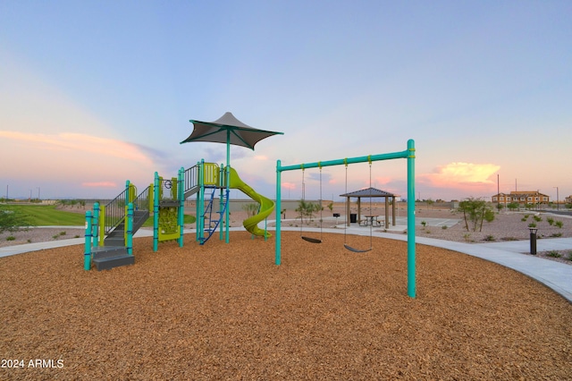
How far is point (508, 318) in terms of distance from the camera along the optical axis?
174 inches

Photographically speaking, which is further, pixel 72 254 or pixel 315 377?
pixel 72 254

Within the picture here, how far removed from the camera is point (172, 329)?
4023mm

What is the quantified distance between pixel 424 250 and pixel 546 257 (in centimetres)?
370

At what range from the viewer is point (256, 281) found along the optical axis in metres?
6.36

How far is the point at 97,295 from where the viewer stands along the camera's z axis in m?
5.50

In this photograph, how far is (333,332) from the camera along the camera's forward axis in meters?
3.91

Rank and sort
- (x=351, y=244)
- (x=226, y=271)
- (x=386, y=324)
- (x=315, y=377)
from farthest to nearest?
(x=351, y=244)
(x=226, y=271)
(x=386, y=324)
(x=315, y=377)

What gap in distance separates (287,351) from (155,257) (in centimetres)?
706

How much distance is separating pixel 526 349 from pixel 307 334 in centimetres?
296

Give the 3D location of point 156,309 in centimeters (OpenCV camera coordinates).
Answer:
(-237, 218, 480)

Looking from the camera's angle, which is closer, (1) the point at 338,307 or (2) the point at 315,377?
(2) the point at 315,377

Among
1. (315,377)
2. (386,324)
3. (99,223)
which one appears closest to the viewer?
(315,377)

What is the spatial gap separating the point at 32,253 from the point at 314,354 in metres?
11.2

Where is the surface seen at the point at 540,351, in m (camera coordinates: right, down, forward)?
(3.39, 2.14, 3.48)

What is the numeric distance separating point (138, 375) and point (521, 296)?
6.96 metres

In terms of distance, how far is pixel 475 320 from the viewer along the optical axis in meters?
4.36

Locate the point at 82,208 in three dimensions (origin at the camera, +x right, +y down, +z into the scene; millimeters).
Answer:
(-39773, 3584, 51125)

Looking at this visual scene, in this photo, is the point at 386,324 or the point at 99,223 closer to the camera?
the point at 386,324

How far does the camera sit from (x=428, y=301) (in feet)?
16.9

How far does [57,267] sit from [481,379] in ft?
32.3

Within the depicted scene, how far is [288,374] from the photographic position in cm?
296

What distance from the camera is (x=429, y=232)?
15.4m
